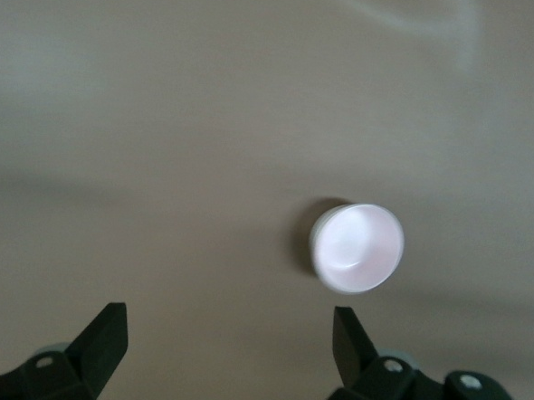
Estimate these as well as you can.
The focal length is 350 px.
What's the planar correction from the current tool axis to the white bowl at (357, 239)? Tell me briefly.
Go 154 mm right and 30 mm down.
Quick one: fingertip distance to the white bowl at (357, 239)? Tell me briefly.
approx 356 mm
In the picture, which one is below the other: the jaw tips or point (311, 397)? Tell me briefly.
In the picture, point (311, 397) is below the jaw tips.
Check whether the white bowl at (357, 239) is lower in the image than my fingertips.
No.
